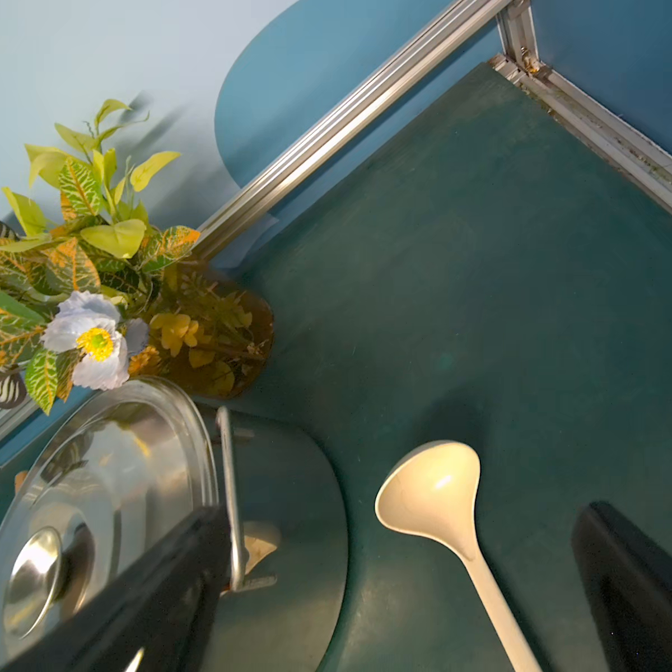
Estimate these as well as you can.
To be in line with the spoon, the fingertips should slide 2.5 cm to the right.
